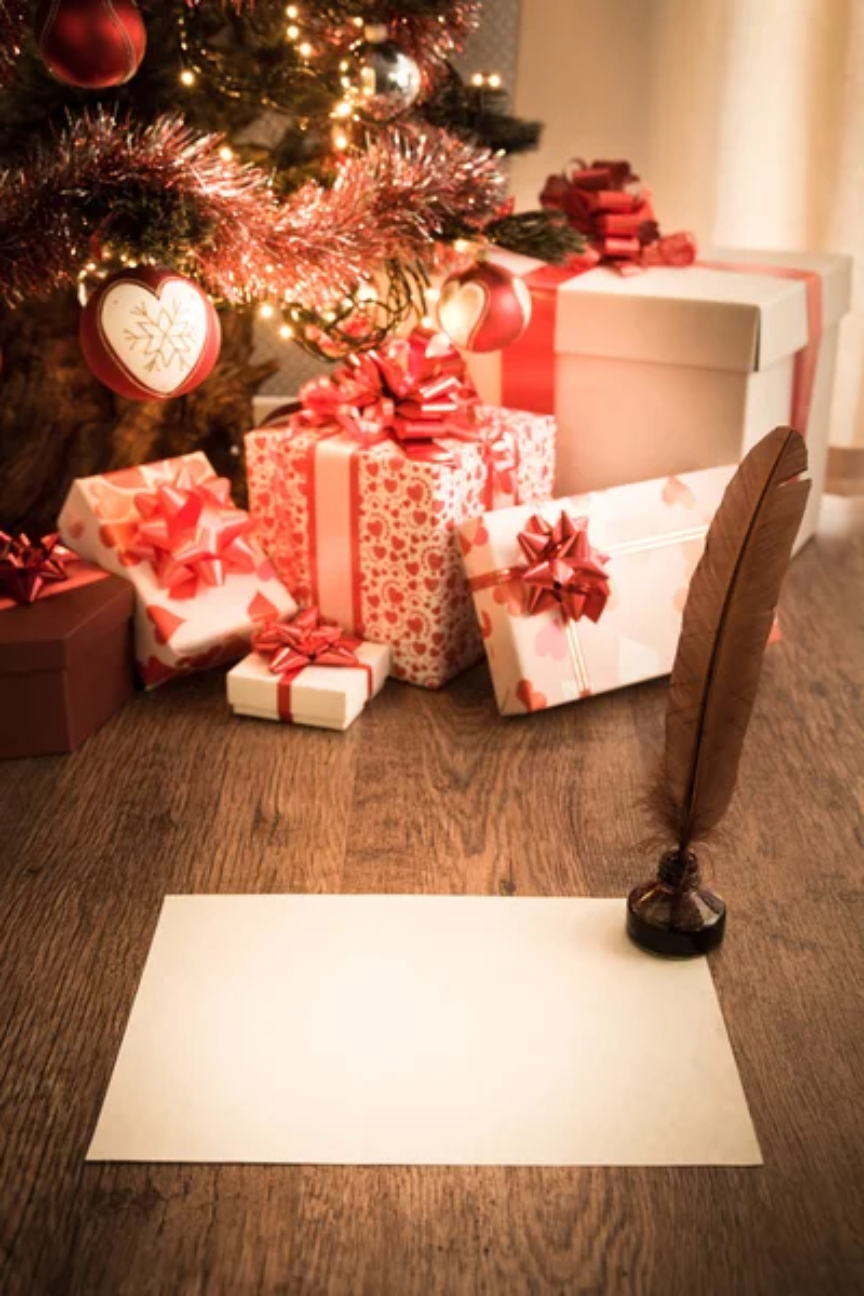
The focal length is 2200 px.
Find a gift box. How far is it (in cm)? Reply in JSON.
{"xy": [677, 361], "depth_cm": 167.6}
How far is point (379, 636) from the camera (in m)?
1.62
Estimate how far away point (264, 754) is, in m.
1.52
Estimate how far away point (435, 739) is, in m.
1.54
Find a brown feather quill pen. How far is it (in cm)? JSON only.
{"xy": [718, 687], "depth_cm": 123.2}
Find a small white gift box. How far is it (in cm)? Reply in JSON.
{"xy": [309, 681], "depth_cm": 154.9}
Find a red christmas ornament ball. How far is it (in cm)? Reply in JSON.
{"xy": [150, 333], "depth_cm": 143.4}
